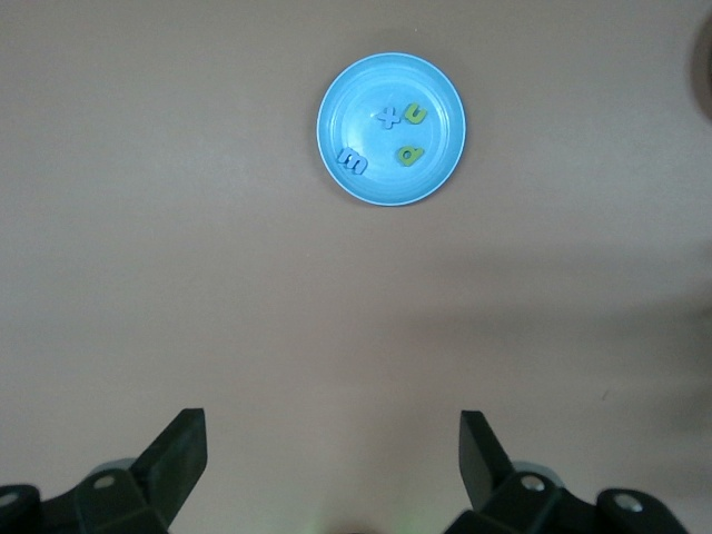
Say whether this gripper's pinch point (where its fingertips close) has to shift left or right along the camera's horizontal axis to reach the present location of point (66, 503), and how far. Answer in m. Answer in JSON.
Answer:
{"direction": "left", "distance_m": 0.060}

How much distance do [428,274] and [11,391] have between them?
675 millimetres

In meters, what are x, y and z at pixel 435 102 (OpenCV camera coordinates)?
(0.103, -0.229, 0.583)

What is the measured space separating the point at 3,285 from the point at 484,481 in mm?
780

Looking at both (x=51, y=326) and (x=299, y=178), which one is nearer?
(x=299, y=178)

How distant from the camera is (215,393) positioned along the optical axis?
2.186ft

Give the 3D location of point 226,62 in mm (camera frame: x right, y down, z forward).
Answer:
(-184, -289, 592)

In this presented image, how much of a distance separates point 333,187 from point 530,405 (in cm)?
44.4

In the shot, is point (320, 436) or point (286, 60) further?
point (320, 436)

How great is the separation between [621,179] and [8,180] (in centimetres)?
88.2

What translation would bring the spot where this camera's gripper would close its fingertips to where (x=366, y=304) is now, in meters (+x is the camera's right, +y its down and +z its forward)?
(0.021, -0.014, 0.476)

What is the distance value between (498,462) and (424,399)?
0.567 metres

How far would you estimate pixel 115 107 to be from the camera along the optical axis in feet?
1.981

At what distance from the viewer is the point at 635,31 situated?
574 mm

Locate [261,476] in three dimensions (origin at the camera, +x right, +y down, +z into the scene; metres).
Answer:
(-0.156, 0.328, 0.686)

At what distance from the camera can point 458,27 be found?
57.9 centimetres

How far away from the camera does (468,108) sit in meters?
0.595

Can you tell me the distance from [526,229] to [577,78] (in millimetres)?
215

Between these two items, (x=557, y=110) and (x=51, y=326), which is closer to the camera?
(x=557, y=110)

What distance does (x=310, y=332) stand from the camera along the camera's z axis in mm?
648

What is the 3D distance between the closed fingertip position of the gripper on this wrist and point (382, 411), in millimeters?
525

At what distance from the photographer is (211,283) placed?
64.0 centimetres

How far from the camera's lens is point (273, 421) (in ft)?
2.202

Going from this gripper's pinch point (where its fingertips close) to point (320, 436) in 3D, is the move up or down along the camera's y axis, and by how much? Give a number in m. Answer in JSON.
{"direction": "down", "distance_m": 0.196}

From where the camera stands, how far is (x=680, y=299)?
24.74 inches
